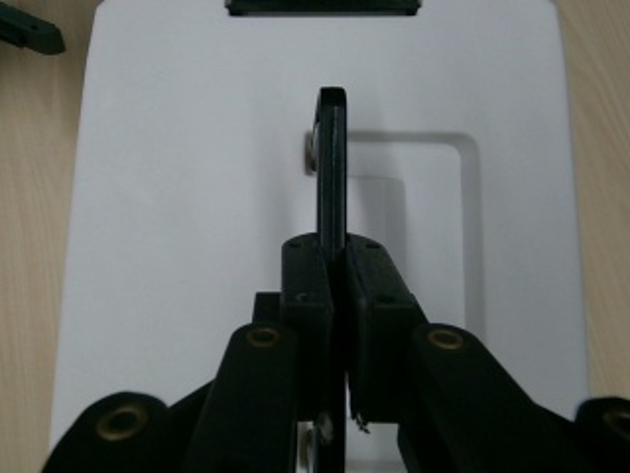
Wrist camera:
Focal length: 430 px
What is the range offset of point (182,67) behind point (323,351)? A rough figure will do.
=> Around 7 cm.
Could you tell me how far apart point (323,351) and point (182,67) really are? A rough figure will do.
=> Around 11 cm.
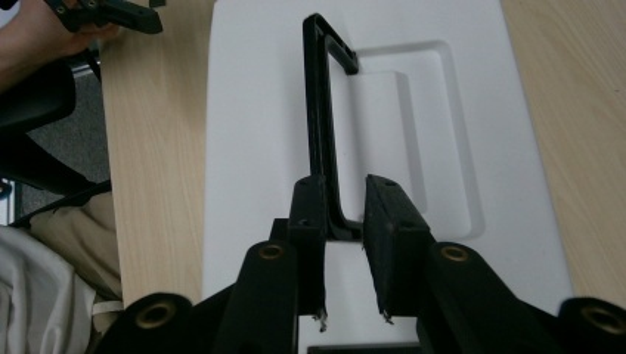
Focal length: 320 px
Could you tell me how far apart point (440,148) and point (555,171) really are? A rough figure will do.
=> Around 20 cm.
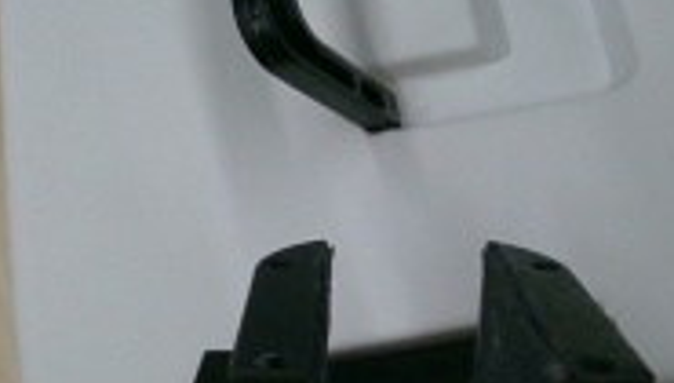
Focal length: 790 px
Could you tell me how far apart point (559,308) and point (522,184) really are? A rough figure will do.
=> Around 8 cm.
